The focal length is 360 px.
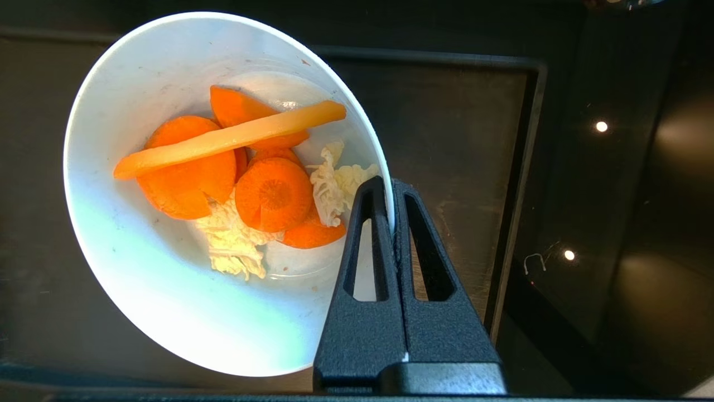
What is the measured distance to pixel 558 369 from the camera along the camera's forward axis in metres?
0.227

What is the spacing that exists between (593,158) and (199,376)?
292 millimetres

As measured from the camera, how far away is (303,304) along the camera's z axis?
0.565 feet

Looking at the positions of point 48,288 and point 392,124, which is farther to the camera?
point 48,288

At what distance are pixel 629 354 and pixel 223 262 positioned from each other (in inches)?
9.80

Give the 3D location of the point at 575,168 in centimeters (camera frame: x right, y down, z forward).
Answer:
(12.4, -2.0, 20.2)

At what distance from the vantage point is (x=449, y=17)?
0.192 metres

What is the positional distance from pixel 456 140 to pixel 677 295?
0.163 metres

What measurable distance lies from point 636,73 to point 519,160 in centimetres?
7.5

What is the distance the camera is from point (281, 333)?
16.1 cm

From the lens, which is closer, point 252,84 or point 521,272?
point 252,84

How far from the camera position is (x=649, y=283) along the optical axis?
0.692ft

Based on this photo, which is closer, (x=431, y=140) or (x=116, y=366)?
(x=431, y=140)

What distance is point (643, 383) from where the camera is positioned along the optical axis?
22.1cm

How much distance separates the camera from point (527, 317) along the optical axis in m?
0.223

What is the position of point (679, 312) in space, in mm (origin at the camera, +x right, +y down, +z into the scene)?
(192, 65, 212)

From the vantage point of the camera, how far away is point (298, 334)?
0.159m
